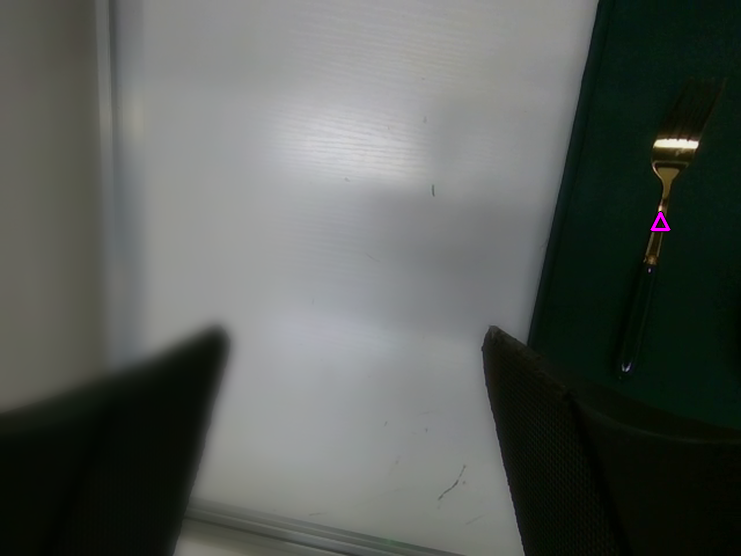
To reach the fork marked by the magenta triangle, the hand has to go right.
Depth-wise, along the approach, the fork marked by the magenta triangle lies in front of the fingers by 5.1 in.
